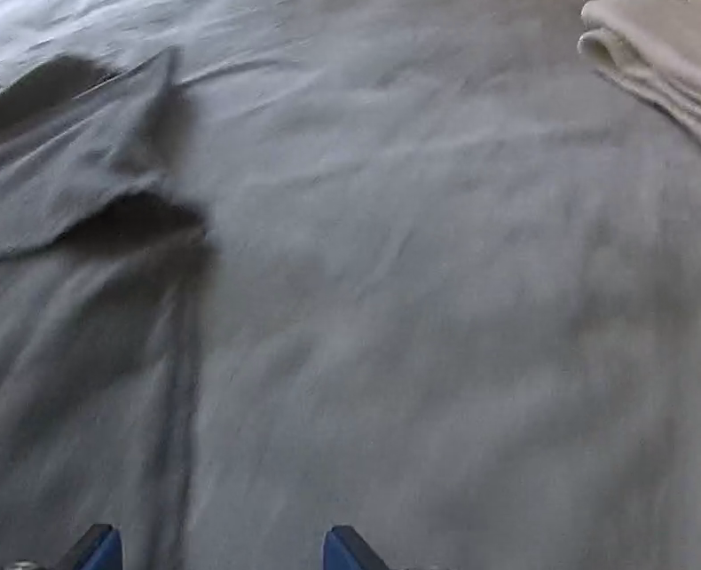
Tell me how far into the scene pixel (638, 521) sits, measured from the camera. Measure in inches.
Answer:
about 5.8 inches
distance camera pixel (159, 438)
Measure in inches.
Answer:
about 7.1 inches
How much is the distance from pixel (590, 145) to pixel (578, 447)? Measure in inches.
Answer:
about 5.2 inches
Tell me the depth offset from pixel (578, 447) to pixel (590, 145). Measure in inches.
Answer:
about 3.3 inches
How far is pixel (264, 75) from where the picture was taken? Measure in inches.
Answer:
about 12.8 inches
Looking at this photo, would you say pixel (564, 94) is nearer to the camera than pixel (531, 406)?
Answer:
no
